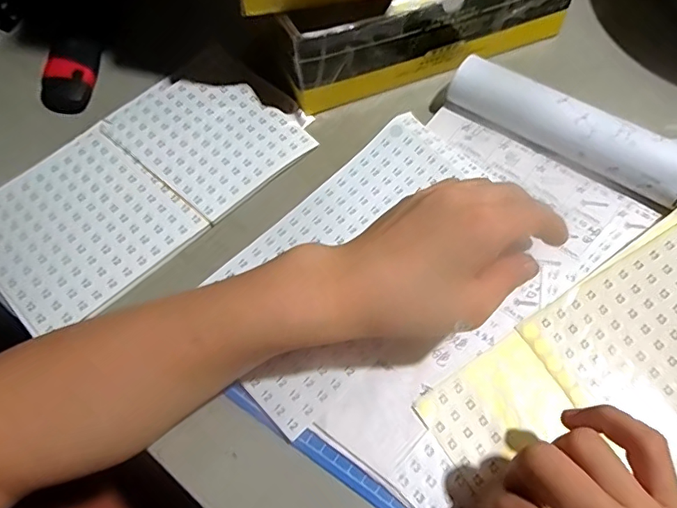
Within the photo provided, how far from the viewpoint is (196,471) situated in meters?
0.296

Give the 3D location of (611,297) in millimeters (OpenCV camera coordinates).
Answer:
(177, 29, 320)

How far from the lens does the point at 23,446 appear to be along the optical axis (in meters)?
0.256

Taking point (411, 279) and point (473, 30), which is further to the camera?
point (473, 30)

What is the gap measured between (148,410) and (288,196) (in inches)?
7.46

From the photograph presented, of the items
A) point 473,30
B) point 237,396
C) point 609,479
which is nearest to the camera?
point 609,479

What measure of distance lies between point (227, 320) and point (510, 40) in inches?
13.59

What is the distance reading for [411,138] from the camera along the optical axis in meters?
0.382

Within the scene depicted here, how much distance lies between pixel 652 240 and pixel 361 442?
233 mm

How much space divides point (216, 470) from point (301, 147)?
0.774 feet

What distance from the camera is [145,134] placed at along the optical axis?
399 millimetres

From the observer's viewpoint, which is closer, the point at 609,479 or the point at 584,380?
the point at 609,479

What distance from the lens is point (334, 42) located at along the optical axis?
367mm

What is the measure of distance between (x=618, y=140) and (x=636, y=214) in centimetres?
5.4

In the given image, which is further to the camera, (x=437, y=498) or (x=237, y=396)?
(x=237, y=396)

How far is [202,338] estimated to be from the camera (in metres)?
0.257

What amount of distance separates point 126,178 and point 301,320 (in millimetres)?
206

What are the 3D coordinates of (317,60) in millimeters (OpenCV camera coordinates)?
(-15, -139, 374)

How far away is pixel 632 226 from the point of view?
348 mm

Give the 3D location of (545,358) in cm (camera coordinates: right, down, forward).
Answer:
(13.1, 6.6, 31.1)

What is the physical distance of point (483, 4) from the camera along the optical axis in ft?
1.268

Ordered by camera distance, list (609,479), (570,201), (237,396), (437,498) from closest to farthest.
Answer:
1. (609,479)
2. (437,498)
3. (237,396)
4. (570,201)

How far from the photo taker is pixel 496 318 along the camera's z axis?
327 millimetres
